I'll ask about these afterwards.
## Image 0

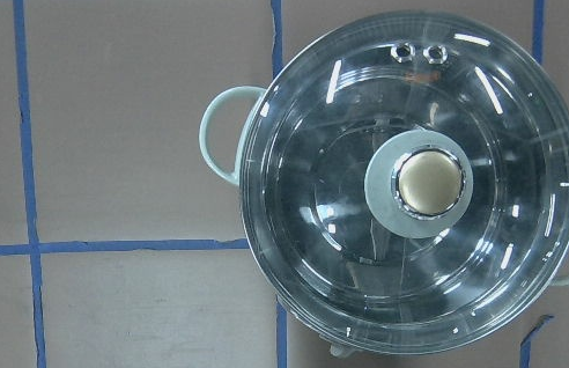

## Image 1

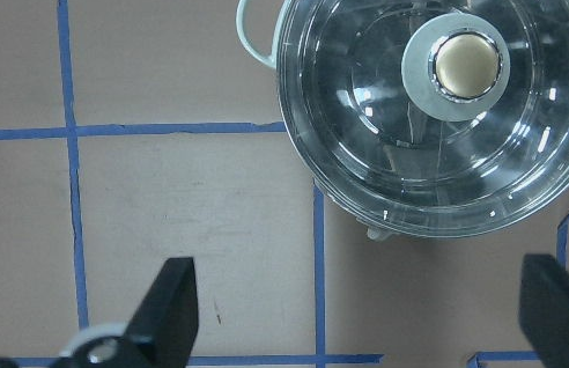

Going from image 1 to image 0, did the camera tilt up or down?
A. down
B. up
B.
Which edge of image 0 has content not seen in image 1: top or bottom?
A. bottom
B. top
B.
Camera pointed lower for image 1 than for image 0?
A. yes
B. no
A.
